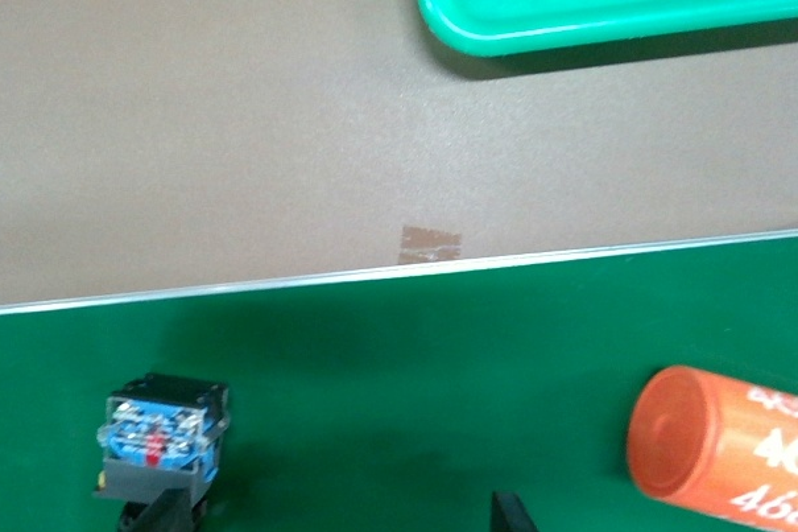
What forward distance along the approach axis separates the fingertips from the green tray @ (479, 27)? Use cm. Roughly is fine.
7 cm
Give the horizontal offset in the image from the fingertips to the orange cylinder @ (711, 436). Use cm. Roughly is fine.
11 cm to the right
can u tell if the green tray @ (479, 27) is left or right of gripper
Right
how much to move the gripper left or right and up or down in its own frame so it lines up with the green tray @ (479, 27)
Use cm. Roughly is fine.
5 cm to the right, 18 cm up
